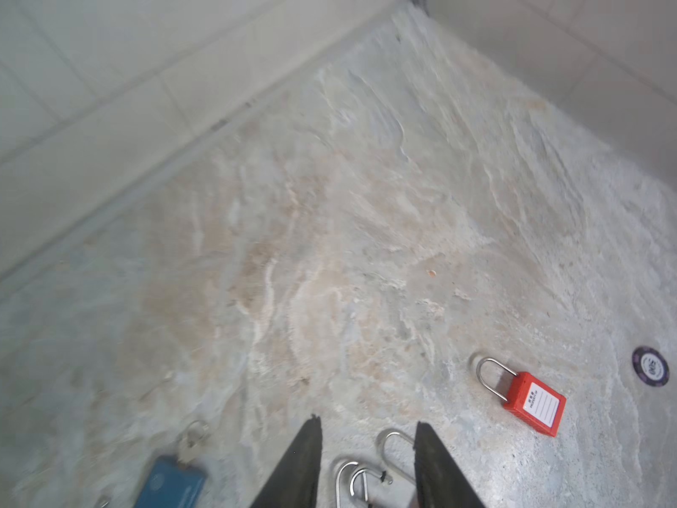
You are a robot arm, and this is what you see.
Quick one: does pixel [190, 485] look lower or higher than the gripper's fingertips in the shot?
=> lower
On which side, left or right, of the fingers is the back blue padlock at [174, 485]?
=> left
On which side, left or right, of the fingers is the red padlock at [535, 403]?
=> right
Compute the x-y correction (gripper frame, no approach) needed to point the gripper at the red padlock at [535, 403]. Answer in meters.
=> right: 0.168 m, down: 0.146 m
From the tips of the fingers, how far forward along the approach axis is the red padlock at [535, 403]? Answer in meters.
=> 0.130 m
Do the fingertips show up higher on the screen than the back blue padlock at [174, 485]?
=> yep
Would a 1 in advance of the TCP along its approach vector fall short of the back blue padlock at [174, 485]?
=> yep
